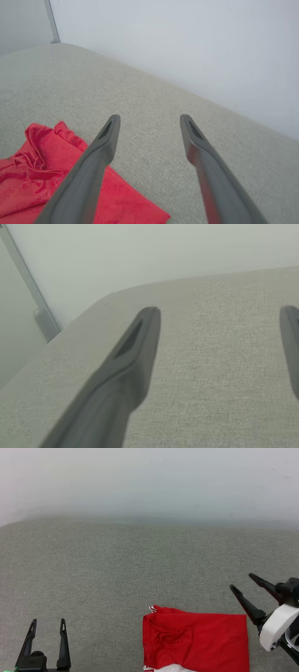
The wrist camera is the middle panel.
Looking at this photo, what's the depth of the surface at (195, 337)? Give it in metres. 0.367
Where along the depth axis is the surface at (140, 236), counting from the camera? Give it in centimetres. 75.8
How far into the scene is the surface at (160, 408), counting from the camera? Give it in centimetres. 29.6
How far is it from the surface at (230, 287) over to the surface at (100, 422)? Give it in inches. 16.2
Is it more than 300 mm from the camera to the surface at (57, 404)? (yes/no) Yes
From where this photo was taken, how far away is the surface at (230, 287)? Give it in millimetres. 453
